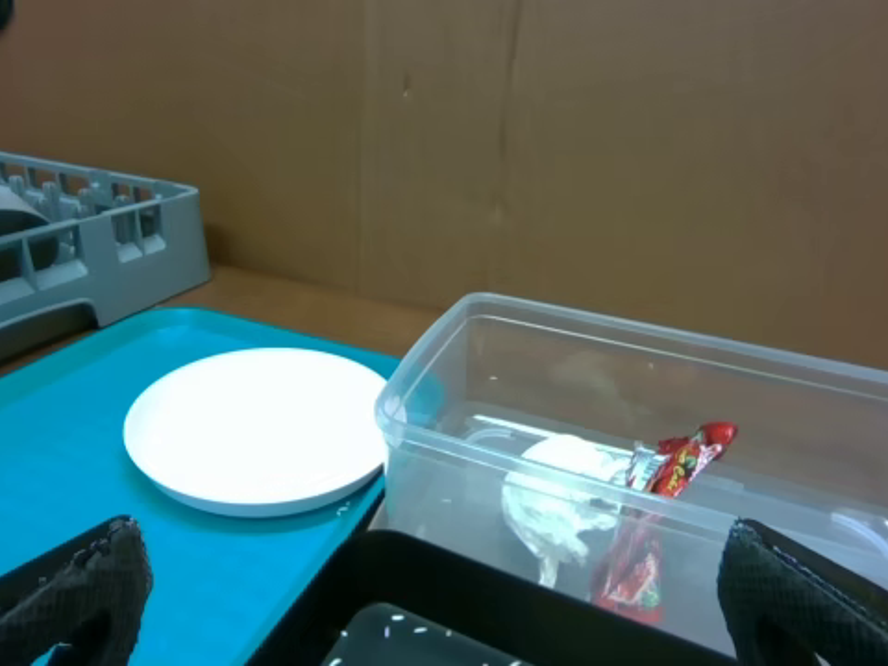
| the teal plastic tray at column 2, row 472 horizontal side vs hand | left |
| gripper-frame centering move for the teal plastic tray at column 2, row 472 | left by 27.0 cm and down by 16.4 cm |
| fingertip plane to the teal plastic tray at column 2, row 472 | 22.8 cm |
